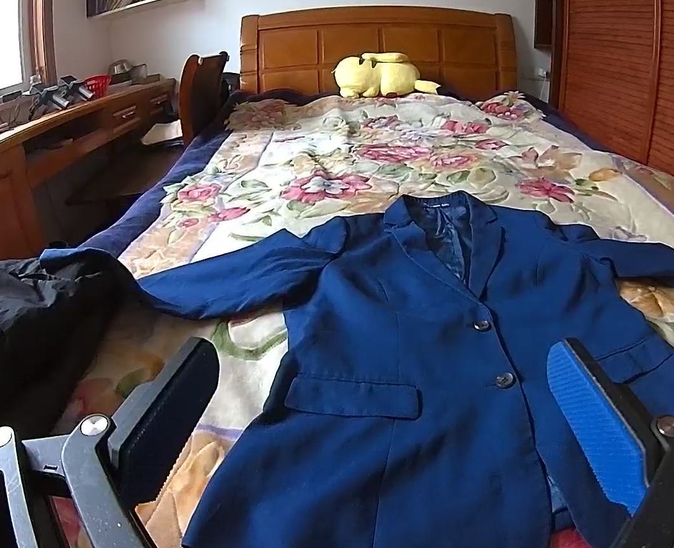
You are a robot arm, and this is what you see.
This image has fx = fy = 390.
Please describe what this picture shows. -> The picture shows a bedroom in which a blue blazer is laid out on a bed with a floral cover, with a yellow plush toy near the wooden headboard, a desk to the left and the two jaws of a gripper in the foreground.
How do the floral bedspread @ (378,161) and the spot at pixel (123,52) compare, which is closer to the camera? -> the floral bedspread @ (378,161)
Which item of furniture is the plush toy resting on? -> The bed.
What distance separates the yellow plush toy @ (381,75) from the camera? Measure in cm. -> about 155 centimeters
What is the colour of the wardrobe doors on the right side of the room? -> The wardrobe doors are reddish-brown.
